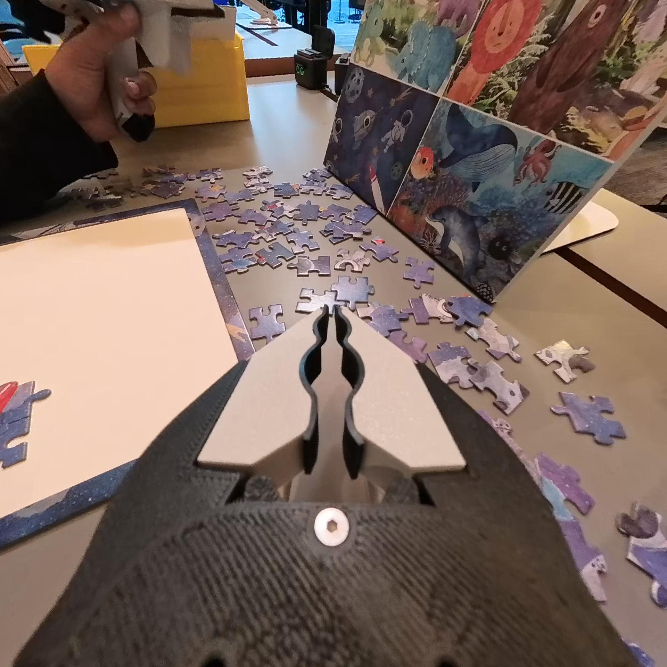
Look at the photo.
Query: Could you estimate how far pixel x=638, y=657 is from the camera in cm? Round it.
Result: 12 cm
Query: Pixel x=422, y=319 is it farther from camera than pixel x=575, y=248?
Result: No
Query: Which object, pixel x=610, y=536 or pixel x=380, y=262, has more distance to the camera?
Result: Pixel x=380, y=262
